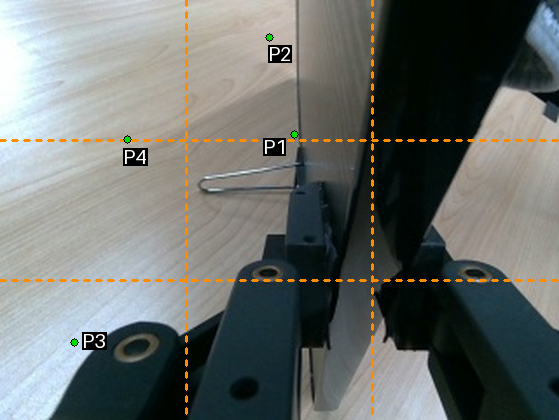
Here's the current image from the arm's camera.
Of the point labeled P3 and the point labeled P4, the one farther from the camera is the point labeled P4.
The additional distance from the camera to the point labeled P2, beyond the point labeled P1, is 7.5 cm.
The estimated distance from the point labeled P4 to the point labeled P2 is 20.7 cm.
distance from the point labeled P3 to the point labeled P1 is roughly 21.8 cm
